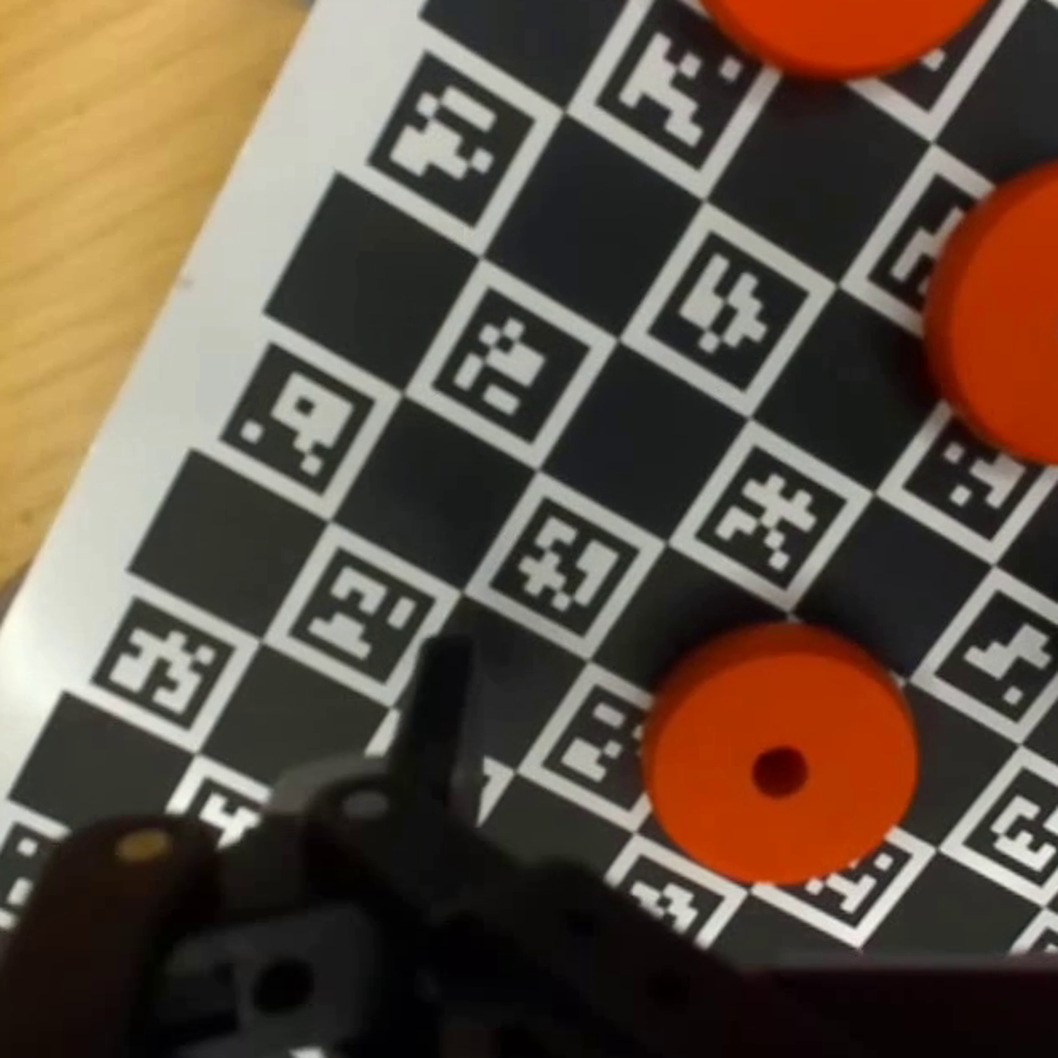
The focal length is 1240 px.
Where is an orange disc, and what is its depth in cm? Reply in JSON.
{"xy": [777, 750], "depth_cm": 17.2}
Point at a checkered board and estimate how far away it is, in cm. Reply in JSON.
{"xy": [530, 415], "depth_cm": 15.9}
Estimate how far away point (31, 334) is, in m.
0.176
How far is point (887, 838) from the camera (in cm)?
18.1
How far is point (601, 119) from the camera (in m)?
0.148
